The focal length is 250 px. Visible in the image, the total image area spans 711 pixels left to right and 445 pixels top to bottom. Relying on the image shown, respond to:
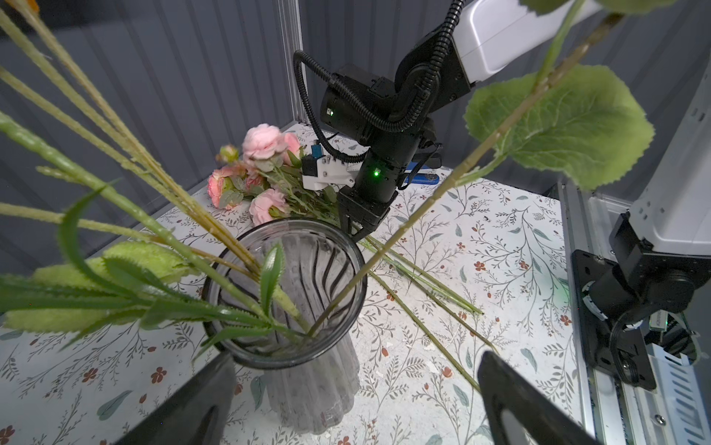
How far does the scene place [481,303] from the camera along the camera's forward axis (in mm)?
377

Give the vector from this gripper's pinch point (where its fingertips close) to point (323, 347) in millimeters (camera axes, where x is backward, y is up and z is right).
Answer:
(-32, -10, -16)

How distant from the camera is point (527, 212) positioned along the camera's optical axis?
514mm

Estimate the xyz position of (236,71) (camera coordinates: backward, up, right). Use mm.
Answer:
(-567, 322, -270)

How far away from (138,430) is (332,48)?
75.0 cm

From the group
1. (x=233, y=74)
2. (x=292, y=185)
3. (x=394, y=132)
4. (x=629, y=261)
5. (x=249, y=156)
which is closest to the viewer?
(x=394, y=132)

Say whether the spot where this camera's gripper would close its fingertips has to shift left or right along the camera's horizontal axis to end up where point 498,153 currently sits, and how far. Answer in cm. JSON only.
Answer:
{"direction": "right", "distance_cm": 6.4}

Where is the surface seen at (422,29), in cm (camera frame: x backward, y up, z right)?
(-53.2, 38.6, 14.3)

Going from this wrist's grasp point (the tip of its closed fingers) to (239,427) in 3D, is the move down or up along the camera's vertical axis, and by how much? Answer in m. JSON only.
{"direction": "down", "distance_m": 0.159}

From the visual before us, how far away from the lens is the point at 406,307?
366 millimetres

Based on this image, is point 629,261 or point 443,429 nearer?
point 443,429

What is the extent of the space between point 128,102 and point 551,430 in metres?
0.605

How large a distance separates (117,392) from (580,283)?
2.136 feet

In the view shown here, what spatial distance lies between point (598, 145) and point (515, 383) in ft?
0.297

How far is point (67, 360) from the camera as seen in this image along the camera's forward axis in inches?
12.24

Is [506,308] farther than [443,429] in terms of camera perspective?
Yes

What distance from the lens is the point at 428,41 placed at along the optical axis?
0.685 feet

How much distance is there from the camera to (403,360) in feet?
1.055

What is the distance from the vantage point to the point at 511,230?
1.570 ft

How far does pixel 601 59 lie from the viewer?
435mm

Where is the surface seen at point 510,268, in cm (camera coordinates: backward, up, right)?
(-42.1, -7.3, 26.3)

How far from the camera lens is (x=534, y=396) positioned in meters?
0.070

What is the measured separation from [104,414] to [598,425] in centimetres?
55.6

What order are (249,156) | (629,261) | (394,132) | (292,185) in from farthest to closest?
(292,185), (249,156), (629,261), (394,132)

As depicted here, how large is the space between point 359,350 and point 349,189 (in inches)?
7.83

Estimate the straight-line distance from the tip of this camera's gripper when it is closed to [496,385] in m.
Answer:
0.049

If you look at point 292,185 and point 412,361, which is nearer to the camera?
point 412,361
